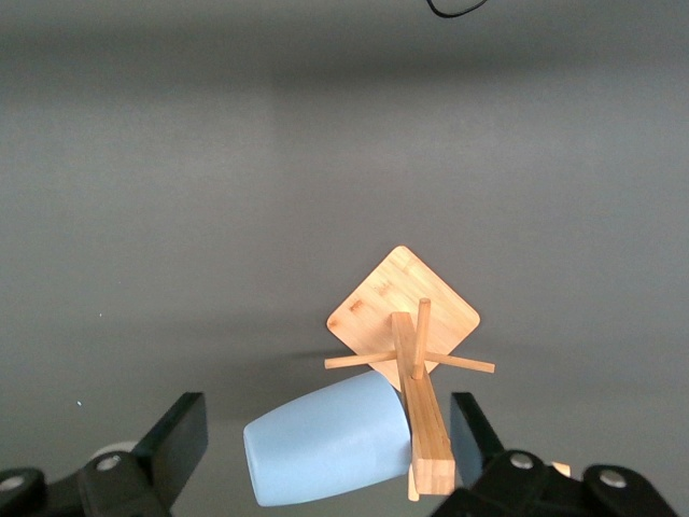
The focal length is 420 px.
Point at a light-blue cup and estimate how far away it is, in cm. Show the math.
Position in the image: (336, 441)
Edge pixels: (248, 466), (405, 417)
Apparent size = sqrt((405 - 248)^2 + (466 - 417)^2) = 164 px
True size: about 11.0 cm
Depth = focal length * true size / apparent size = 420 * 11.0 / 164 = 28.2 cm
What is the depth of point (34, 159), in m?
0.596
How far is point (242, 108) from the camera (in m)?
0.569
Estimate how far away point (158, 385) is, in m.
0.638
